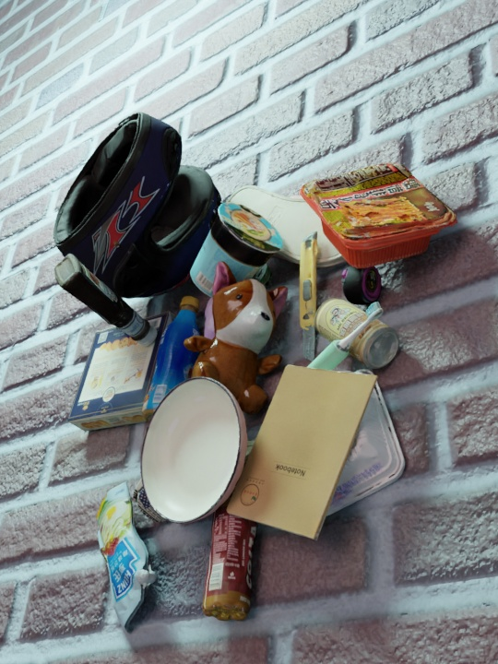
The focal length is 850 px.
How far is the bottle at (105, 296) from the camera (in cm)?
131.1
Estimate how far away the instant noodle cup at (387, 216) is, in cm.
115.2
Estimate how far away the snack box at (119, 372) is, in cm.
140.1
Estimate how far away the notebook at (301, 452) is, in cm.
102.9
